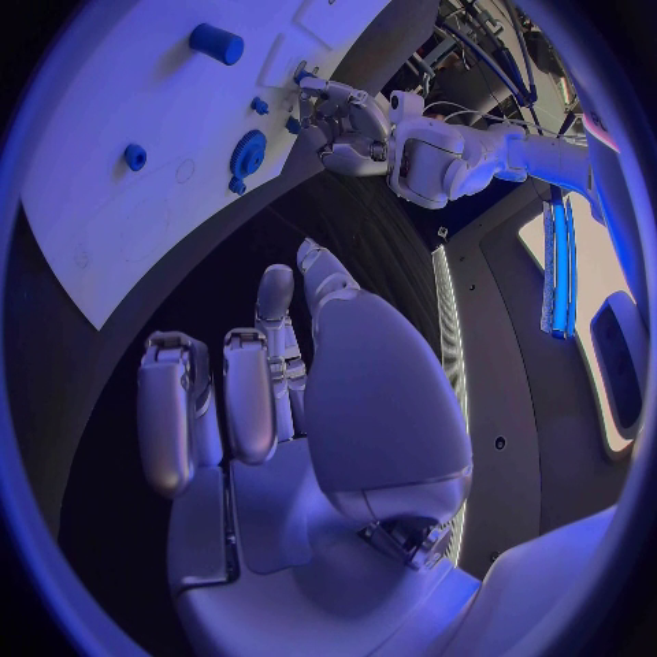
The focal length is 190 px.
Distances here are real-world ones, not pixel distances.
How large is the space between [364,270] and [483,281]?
157.3 centimetres

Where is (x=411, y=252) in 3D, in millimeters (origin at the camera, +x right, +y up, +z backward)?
(997, 691, -1891)

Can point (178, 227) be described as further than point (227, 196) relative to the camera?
No

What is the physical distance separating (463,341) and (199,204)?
200.7 cm

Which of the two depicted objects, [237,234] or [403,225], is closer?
[237,234]

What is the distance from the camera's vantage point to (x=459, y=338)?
1532mm

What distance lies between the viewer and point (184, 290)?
0.923ft

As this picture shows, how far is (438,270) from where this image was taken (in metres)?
2.222

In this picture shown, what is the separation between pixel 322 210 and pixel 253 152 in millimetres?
919

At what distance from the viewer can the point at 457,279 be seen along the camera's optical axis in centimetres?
188.1

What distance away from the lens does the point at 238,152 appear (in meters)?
0.174

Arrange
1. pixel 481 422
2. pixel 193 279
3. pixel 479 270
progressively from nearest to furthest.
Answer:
pixel 193 279
pixel 481 422
pixel 479 270

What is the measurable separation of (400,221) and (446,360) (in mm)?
1446

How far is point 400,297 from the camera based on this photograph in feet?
4.399

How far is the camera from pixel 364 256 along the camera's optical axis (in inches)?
46.16

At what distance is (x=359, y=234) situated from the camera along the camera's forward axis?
1.226 metres

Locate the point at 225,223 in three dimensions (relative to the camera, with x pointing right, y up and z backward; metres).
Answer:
(-0.193, 0.165, -0.311)

